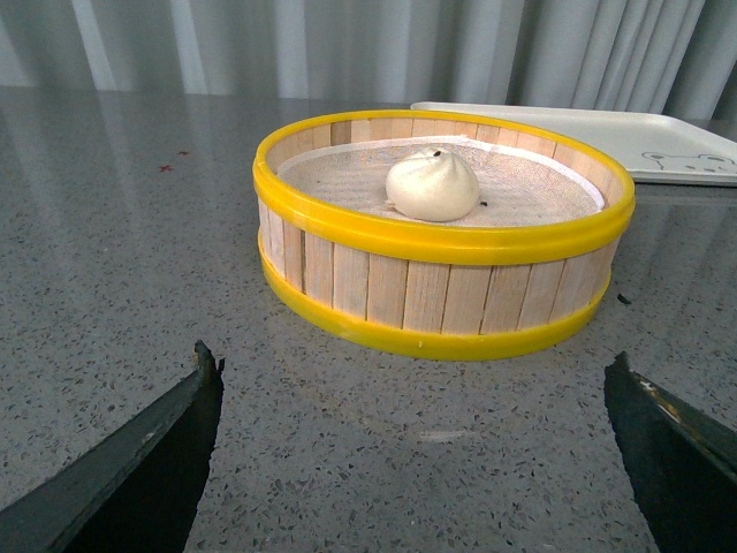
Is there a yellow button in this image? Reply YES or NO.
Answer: NO
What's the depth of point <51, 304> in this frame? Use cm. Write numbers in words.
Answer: twenty-four centimetres
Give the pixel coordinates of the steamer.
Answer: <443, 271>
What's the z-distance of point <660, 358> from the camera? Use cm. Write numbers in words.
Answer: twenty-three centimetres
